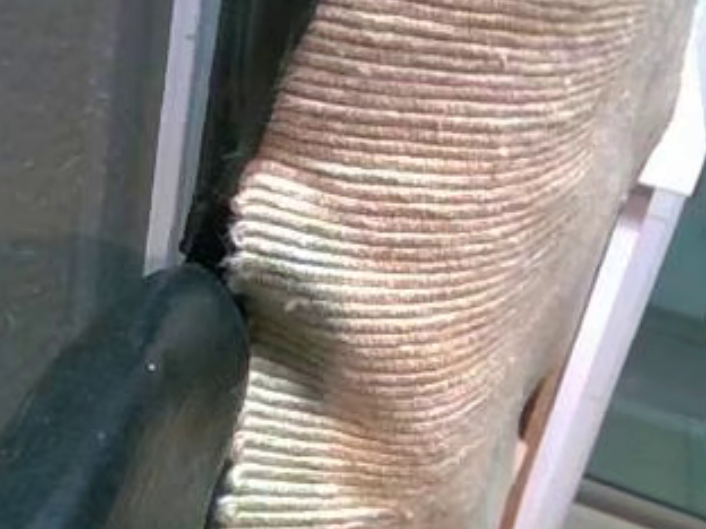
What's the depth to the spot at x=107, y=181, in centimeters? Looks like 11.3 cm.
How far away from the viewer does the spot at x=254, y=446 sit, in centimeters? Somewhere near 11.2 cm.
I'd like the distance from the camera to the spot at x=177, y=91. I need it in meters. About 0.097 m from the camera.
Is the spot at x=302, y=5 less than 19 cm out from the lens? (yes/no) Yes.
